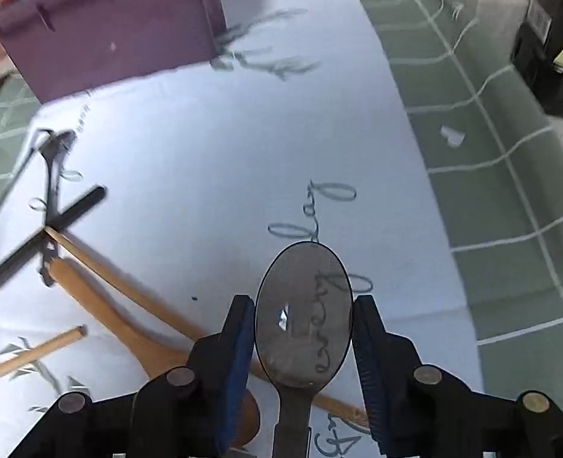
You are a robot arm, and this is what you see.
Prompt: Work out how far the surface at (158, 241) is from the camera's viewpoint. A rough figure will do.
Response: 0.19m

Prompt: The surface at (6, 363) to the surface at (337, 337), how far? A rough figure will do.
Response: 0.19m

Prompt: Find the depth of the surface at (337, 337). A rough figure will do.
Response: 0.11m

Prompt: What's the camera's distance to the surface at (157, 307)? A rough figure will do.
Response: 0.17m

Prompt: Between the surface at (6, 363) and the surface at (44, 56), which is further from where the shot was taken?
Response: the surface at (44, 56)

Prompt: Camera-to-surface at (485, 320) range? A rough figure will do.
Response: 0.14m

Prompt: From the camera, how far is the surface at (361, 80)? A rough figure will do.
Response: 0.23m

